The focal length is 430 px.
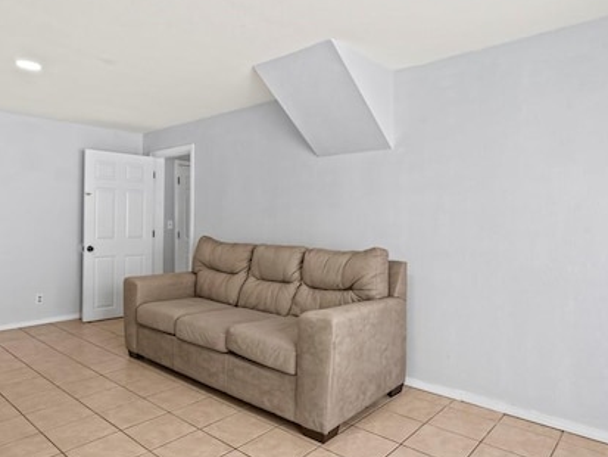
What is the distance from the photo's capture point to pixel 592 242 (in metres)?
2.47

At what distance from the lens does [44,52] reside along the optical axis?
2832mm

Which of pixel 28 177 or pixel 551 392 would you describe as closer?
pixel 551 392

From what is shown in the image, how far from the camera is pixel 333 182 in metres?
3.64

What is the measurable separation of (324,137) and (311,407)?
2.03 meters

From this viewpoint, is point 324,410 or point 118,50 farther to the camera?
point 118,50

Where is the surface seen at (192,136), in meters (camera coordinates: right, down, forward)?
(-1.29, -1.06, 4.92)

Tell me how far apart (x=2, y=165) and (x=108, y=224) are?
120cm

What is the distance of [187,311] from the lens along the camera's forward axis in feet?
10.7

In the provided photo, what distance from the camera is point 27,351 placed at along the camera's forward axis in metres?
3.79

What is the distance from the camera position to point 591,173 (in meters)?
2.47

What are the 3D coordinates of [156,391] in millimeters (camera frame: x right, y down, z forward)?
(-1029, 1130, 3007)

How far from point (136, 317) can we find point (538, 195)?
307 cm

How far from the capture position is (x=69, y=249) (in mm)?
4945

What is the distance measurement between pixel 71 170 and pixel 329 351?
4.05 m

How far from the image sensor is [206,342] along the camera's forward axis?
2906 mm

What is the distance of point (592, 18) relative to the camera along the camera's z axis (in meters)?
2.42

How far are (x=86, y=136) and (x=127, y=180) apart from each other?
689mm

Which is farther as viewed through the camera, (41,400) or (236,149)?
(236,149)

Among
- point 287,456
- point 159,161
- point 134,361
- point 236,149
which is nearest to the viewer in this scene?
point 287,456

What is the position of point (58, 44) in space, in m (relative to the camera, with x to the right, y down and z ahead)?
(-1.58, -1.17, 2.71)

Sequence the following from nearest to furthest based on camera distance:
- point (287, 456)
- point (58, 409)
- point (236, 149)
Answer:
point (287, 456), point (58, 409), point (236, 149)

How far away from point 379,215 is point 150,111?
8.81 ft
